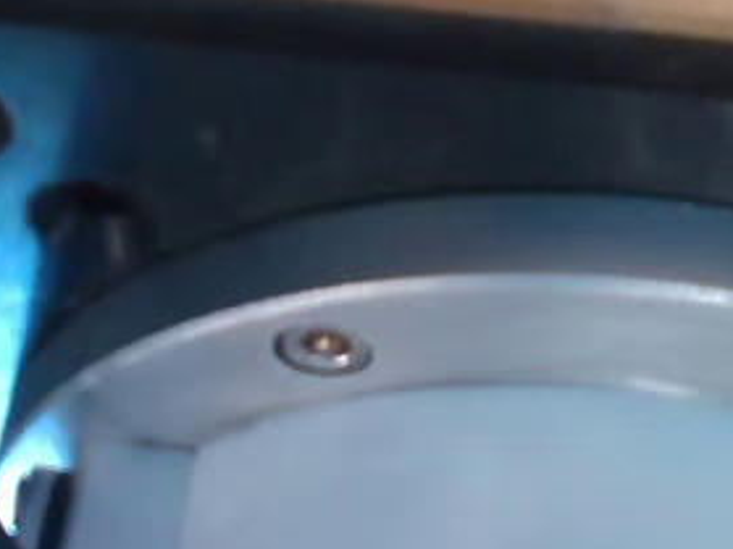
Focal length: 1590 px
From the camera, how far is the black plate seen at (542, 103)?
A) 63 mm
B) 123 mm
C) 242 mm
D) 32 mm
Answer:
B) 123 mm
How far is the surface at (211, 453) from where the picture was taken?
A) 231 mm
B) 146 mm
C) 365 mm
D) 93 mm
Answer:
B) 146 mm
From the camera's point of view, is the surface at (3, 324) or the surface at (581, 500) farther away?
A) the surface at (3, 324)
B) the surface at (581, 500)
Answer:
A) the surface at (3, 324)
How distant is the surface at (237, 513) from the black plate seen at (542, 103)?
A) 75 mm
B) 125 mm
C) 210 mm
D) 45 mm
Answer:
D) 45 mm
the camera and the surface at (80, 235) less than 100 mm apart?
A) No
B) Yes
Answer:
A) No
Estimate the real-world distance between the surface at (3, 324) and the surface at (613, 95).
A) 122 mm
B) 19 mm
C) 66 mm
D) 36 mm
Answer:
C) 66 mm
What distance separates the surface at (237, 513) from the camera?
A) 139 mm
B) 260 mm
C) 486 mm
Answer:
A) 139 mm
